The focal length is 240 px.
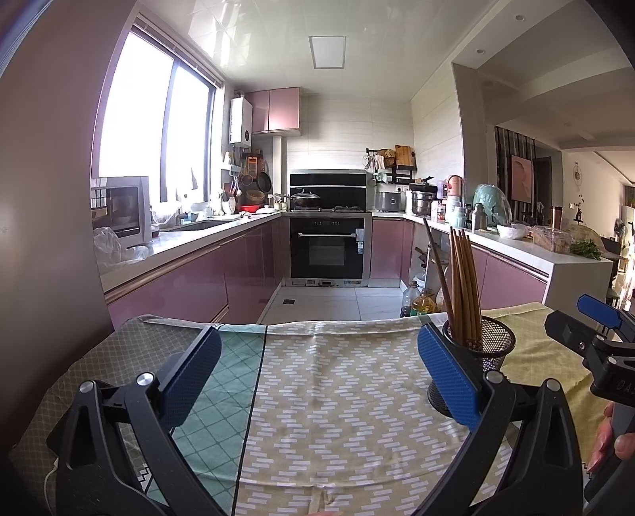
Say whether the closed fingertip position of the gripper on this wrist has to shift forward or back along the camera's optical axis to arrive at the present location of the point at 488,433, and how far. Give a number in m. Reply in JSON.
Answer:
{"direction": "back", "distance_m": 0.091}

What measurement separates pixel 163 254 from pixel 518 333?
3.067 feet

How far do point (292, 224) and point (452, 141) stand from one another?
172.0cm

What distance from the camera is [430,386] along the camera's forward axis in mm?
255

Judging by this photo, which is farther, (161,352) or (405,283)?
(405,283)

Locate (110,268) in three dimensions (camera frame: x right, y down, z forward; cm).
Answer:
(-49.6, 2.5, 42.2)

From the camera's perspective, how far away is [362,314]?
1.988 metres

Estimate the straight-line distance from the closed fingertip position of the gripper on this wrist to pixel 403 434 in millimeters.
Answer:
187

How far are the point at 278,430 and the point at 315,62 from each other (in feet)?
8.444

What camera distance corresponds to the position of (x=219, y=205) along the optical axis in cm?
218.5

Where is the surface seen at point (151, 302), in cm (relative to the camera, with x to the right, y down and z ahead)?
(-48.5, 13.0, 57.8)

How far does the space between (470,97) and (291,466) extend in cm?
235.9

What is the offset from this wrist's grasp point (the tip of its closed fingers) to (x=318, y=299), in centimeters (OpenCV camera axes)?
(-0.1, 35.8, 215.8)

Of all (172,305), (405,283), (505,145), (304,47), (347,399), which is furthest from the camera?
(505,145)

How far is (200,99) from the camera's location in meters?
1.767

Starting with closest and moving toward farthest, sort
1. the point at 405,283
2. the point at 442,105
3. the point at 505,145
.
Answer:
the point at 442,105 < the point at 405,283 < the point at 505,145

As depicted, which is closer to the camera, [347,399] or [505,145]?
[347,399]

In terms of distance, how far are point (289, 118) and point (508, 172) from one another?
10.360 ft

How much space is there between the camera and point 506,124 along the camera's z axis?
7.874ft

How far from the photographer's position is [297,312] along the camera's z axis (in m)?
2.015

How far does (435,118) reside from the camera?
195.4 centimetres

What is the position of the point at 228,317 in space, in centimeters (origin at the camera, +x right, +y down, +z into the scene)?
(-46.7, 30.7, 117.0)

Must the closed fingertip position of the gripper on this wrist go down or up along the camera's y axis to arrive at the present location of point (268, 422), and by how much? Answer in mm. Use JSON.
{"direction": "down", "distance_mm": 144}

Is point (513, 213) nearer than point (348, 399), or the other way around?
point (348, 399)

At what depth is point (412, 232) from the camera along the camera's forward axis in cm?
218.3

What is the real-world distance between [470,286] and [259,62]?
8.235 ft

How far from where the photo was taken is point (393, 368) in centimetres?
30.8
